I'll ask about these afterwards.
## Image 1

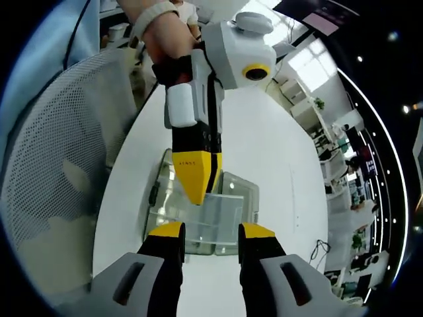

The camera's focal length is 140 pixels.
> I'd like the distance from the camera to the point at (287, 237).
14.5 inches
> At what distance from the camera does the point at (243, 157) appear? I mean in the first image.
15.1 inches
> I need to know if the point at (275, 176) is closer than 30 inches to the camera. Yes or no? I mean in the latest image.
yes
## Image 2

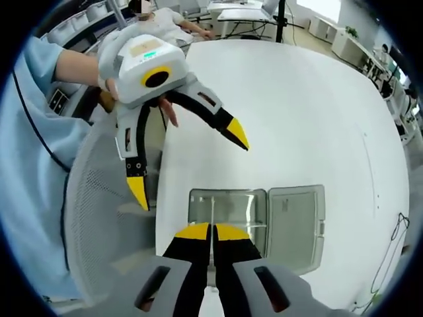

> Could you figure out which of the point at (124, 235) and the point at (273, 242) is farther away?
the point at (124, 235)
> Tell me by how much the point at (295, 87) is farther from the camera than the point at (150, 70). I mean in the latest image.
8.7 inches
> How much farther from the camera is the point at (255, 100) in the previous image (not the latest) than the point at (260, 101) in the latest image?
11.6 inches
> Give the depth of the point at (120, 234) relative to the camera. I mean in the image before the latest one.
6.6 inches
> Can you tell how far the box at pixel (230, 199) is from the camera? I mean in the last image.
9.3 inches
